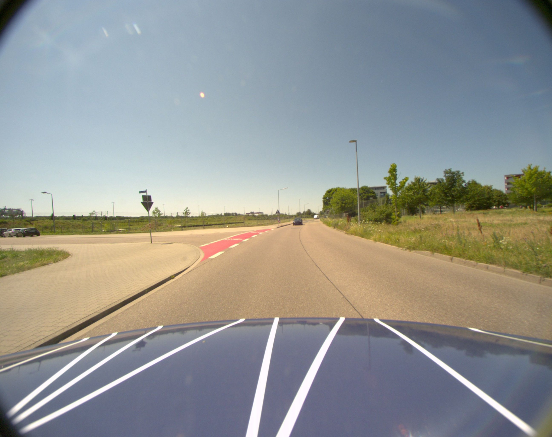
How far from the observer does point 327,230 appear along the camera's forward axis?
21714 mm

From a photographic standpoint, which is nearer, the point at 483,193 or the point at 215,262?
the point at 215,262

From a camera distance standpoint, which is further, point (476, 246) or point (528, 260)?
point (476, 246)

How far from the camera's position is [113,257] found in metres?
9.17

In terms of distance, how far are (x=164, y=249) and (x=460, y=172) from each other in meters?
50.0

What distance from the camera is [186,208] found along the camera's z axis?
59624mm

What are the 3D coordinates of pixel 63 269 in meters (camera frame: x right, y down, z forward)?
(-7.47, 1.72, 6.80)

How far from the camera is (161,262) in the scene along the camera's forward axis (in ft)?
25.3

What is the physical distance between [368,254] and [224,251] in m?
6.95

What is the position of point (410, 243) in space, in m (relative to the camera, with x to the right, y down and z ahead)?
(6.05, 1.04, 8.82)

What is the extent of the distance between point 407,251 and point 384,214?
37.0ft

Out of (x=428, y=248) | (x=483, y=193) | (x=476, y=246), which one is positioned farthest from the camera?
(x=483, y=193)

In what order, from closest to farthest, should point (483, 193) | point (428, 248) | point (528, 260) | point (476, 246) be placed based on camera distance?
point (528, 260), point (476, 246), point (428, 248), point (483, 193)

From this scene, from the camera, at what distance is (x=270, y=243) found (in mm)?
12746

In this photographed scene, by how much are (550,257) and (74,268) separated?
14.8 metres

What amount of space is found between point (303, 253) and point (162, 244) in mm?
10933

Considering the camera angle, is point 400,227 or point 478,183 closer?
point 400,227

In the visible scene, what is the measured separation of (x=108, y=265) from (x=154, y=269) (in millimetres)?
2463

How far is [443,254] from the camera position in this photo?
262 inches

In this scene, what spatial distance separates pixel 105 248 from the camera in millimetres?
12817

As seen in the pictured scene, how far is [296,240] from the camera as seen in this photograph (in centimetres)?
1379

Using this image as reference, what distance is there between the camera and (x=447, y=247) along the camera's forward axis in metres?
6.74

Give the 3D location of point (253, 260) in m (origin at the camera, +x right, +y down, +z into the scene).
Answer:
(-0.95, 1.61, 7.83)
